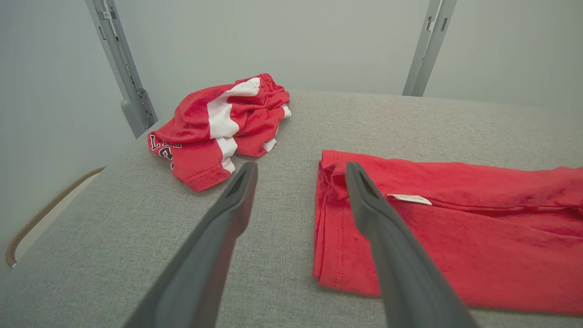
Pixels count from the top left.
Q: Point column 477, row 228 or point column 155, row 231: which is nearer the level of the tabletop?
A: Point column 155, row 231.
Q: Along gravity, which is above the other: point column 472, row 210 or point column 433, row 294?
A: Point column 433, row 294.
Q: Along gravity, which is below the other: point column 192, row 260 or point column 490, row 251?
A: Point column 490, row 251.
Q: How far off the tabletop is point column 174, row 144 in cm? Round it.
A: About 3 centimeters.
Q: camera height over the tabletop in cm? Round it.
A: About 20 centimeters.
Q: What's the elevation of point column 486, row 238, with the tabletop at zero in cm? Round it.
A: About 2 centimeters.
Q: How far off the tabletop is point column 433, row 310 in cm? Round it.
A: About 14 centimeters.
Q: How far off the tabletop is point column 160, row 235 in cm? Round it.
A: About 0 centimeters.
